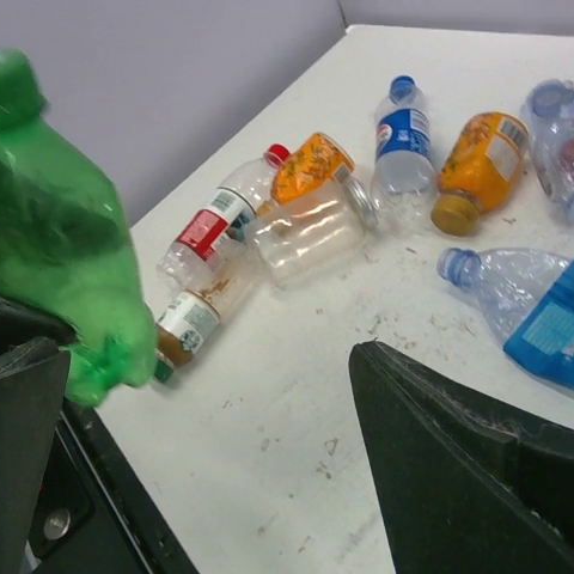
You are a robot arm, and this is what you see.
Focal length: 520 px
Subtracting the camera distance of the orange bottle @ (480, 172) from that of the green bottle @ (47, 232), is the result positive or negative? Negative
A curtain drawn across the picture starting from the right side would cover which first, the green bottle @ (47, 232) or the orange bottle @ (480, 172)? The orange bottle
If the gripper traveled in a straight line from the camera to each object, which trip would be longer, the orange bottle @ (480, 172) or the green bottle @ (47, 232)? The orange bottle
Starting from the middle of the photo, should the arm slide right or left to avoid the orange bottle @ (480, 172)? Left
